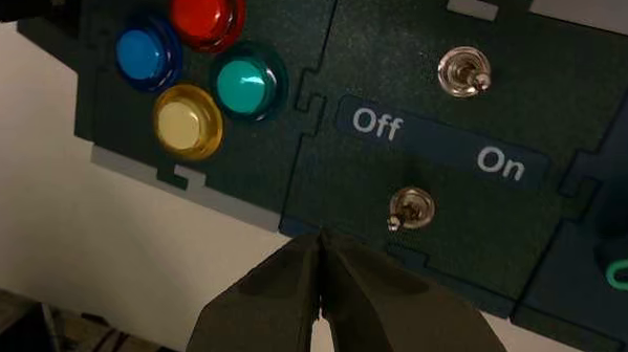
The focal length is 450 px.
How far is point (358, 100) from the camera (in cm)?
17.0
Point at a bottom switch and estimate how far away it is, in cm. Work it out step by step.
Position in the image: (412, 209)
Opposite edges: (389, 210), (435, 210)
Size in the image = 435 - 389 = 46 px
Real size: about 1.7 cm
Distance from the camera = focal length * real size / size in the image = 450 * 1.7 / 46 = 16.6 cm
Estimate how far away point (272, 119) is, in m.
0.183
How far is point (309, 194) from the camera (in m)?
0.186
